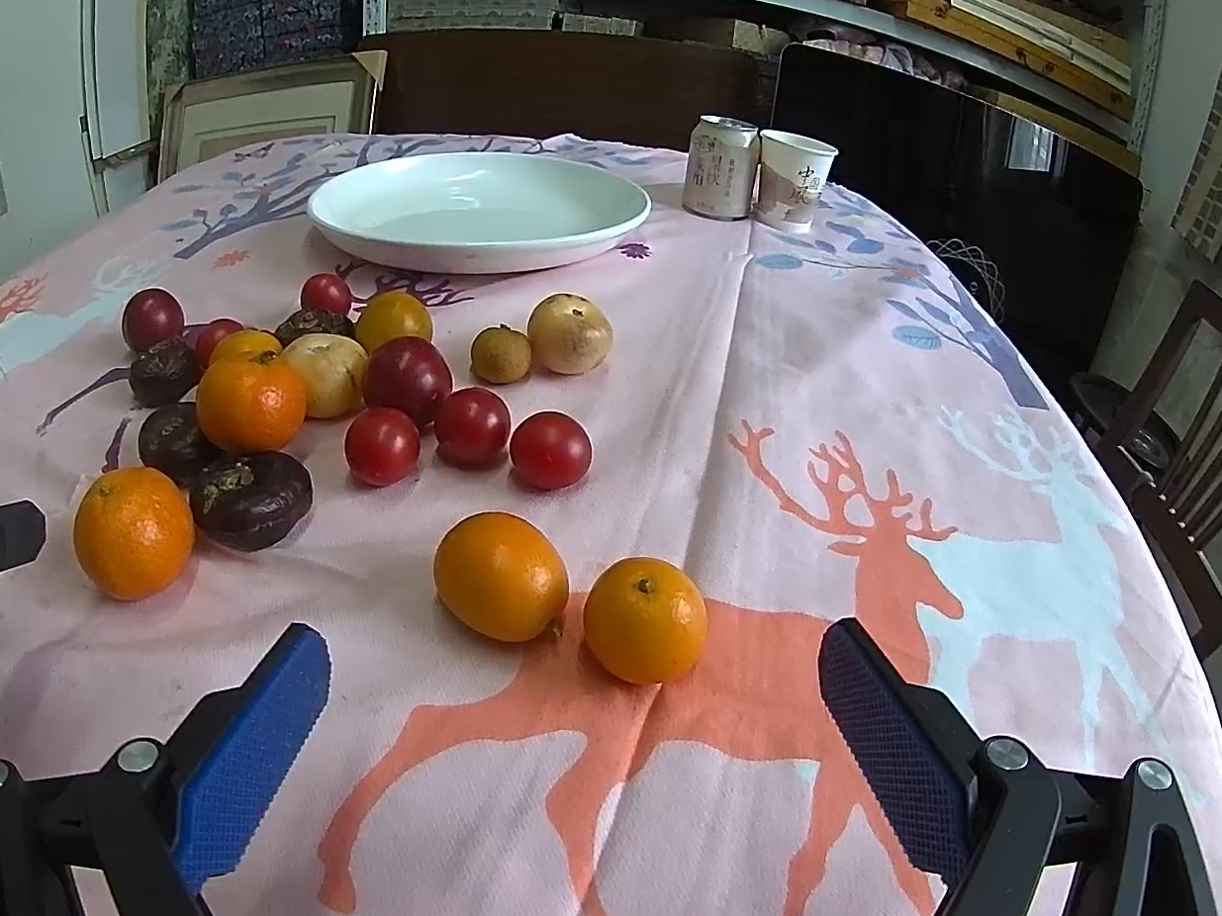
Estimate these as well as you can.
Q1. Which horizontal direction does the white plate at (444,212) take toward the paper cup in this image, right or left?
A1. Right

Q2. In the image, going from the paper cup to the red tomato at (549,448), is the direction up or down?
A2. Down

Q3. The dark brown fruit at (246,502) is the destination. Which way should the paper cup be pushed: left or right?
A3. Left

